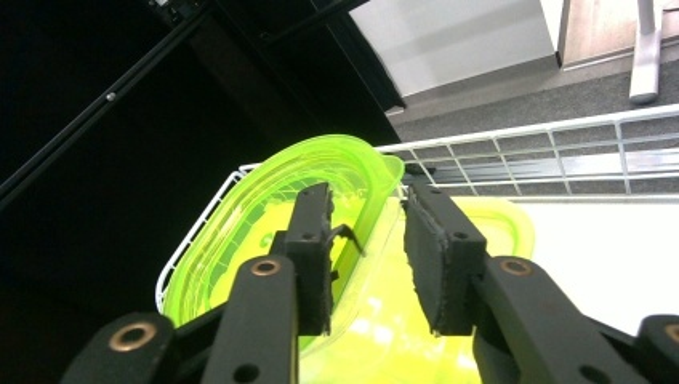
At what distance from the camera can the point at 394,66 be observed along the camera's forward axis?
1757 millimetres

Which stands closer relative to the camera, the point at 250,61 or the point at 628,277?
the point at 628,277

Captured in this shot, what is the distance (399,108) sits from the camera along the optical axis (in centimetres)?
188.8

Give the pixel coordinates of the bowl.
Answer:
(263, 223)

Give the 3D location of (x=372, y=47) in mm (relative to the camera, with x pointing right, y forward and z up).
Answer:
(163, 1689, 703)

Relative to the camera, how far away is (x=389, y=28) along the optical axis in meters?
1.599

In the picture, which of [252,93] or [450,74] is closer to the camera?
[252,93]

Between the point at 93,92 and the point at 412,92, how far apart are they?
55.32 inches

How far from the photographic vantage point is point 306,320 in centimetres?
7.9

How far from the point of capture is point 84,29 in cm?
97.0

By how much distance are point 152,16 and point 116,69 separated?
0.219 metres

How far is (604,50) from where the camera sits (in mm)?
1308

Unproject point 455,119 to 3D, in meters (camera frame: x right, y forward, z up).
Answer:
(0.526, 1.567, 0.327)

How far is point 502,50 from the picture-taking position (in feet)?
4.860

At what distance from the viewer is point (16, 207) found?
2.882 feet

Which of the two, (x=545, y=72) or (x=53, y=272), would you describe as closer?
(x=53, y=272)

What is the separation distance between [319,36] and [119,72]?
2.198 ft

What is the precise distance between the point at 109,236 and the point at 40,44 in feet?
1.785
